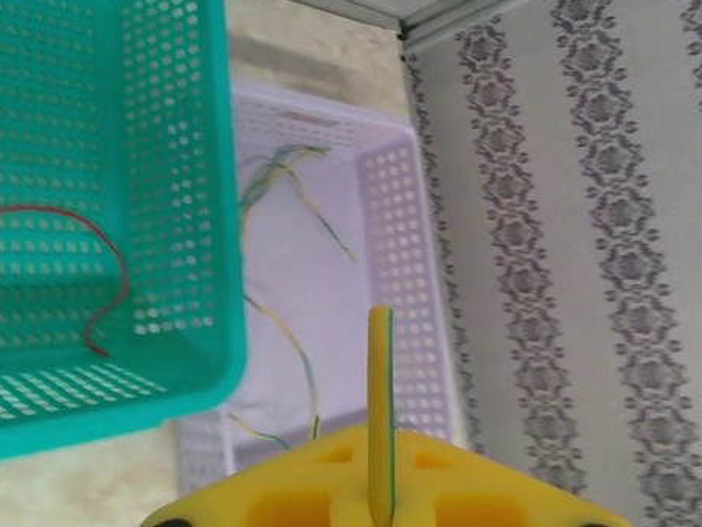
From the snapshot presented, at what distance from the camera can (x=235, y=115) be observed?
498 millimetres

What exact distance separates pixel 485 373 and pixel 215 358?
0.482 metres

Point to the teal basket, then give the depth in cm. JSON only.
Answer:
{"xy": [190, 167], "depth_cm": 42.2}

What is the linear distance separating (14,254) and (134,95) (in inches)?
5.55

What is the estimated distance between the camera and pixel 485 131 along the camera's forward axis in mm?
768

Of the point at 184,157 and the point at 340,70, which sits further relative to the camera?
the point at 340,70

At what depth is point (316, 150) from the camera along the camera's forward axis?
2.005ft

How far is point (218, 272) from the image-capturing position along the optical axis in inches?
15.83

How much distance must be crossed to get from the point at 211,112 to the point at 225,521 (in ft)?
1.244

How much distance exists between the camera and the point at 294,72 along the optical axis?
0.616 m

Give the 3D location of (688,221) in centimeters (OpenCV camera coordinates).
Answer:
(34.9, -4.3, 61.1)

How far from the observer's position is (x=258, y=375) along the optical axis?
534 millimetres

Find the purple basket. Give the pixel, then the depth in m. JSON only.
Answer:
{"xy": [399, 275], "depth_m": 0.621}

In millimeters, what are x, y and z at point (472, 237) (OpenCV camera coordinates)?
(159, -35, 790)

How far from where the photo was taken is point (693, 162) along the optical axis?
0.603 meters

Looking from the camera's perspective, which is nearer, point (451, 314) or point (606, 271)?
point (606, 271)

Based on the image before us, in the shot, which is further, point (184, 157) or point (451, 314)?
point (451, 314)

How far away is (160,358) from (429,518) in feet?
1.245

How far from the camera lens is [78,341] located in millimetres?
428
